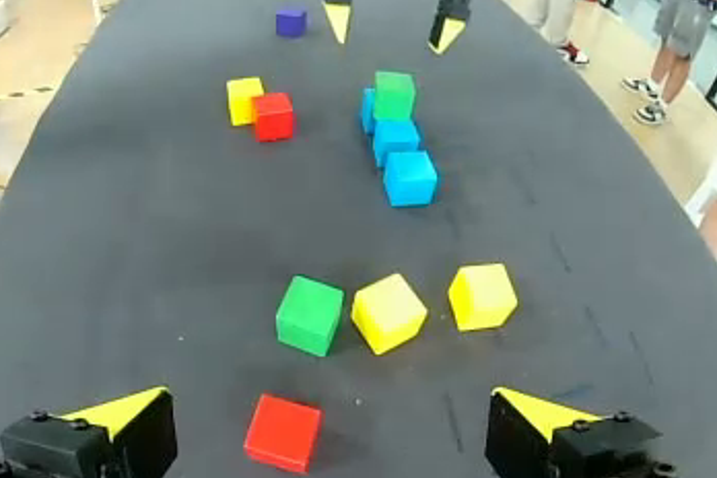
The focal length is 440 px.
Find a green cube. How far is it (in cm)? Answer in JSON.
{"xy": [308, 314], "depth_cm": 23.2}
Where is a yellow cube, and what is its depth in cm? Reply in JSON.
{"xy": [483, 297], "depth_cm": 24.8}
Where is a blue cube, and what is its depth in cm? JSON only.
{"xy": [408, 169], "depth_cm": 31.2}
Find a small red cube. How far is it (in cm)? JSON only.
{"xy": [285, 427], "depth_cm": 19.2}
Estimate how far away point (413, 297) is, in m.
0.244
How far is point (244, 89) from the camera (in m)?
0.361
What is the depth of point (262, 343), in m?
0.250
